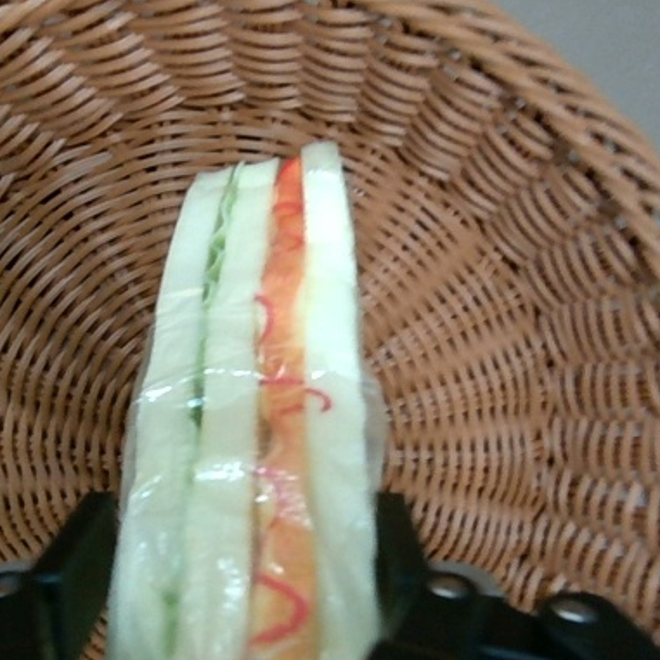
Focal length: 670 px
(1) What lateral offset do the fingertips have to make up to be aligned with the round wicker basket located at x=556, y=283? Round it. Answer in a sentence.
Solution: My estimate is 4 inches right.
(2) Is the sandwich within a radius of 2 inches around the gripper fingertips? Yes or no?
Solution: Yes.
(3) From the wrist camera's point of view, how high or low is the round wicker basket relative to the gripper's aim? Round it. Tell me briefly.
Solution: A correction of 2 inches up.
(4) Ignoring left-right and up-down, how far ahead of the fingers along the gripper's pointing direction is the round wicker basket? Round it. Tell me briefly.
Solution: 2 inches ahead.
